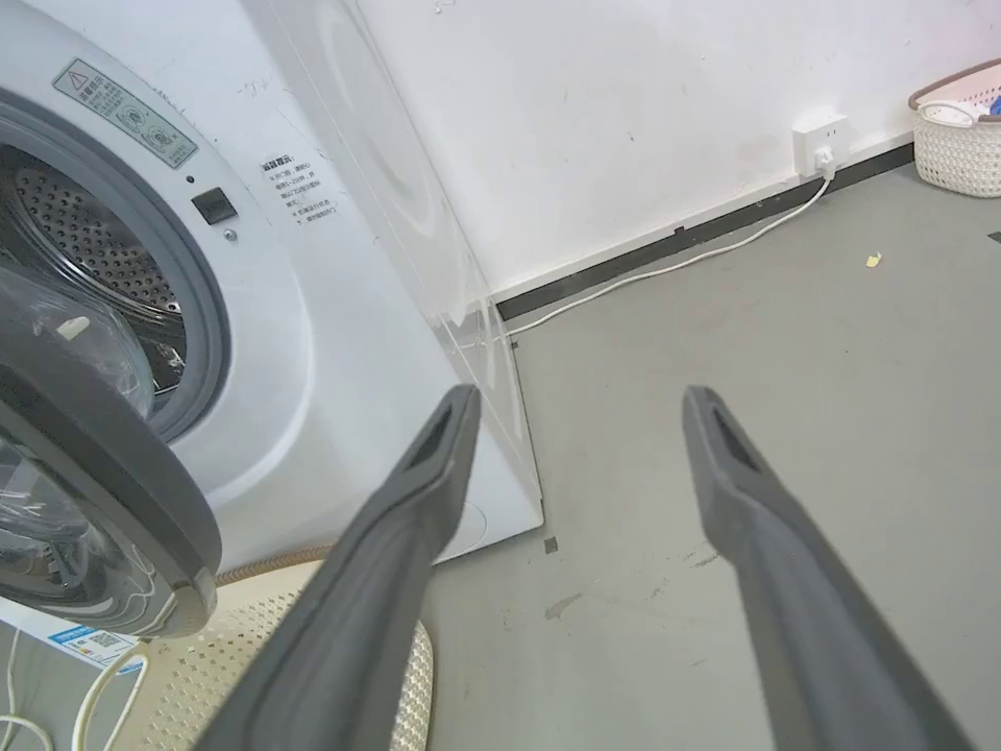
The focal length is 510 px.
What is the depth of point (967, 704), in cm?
40.4
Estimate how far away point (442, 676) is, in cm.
55.5
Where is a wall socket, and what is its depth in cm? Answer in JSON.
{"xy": [822, 128], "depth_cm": 93.6}
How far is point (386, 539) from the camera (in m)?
0.073
